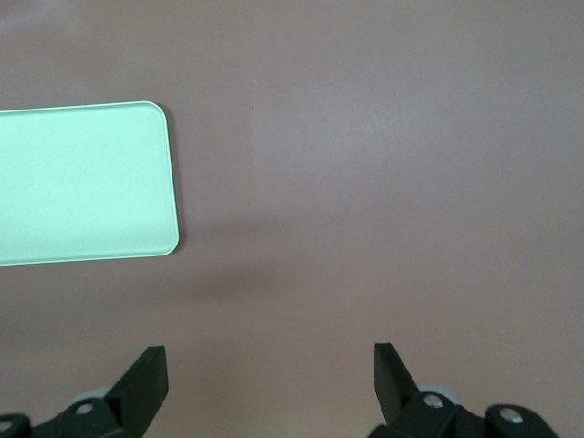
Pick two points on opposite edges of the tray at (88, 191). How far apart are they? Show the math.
Real size: about 26.7 cm
Edge pixels: (80, 106), (90, 259)
Size in the image = sqrt((90 - 80)^2 + (259 - 106)^2) = 153 px
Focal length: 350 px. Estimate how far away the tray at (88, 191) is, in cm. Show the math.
Distance from the camera = focal length * real size / size in the image = 350 * 26.7 / 153 = 61.1 cm
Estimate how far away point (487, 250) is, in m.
0.624
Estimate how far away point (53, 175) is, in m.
0.609
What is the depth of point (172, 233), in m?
0.623
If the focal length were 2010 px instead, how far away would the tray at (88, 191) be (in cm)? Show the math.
Distance from the camera = focal length * real size / size in the image = 2010 * 26.7 / 153 = 350.8 cm
